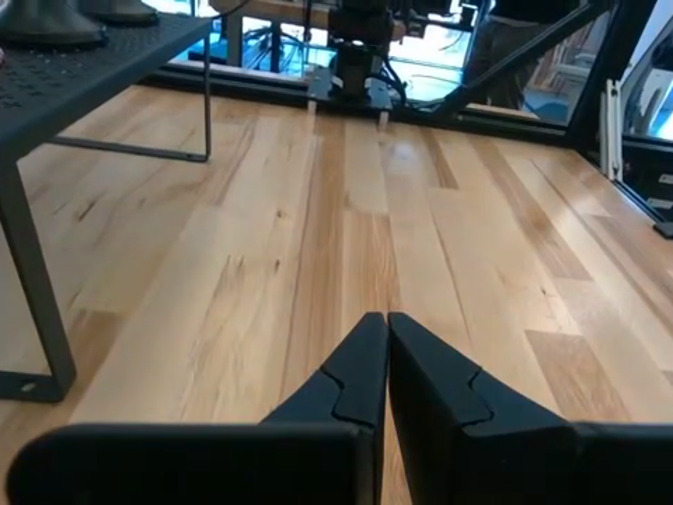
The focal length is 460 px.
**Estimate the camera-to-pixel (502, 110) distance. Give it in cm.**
75.5 cm

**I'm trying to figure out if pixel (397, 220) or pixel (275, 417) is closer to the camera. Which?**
pixel (275, 417)

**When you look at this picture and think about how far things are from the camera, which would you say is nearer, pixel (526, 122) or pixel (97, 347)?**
pixel (97, 347)

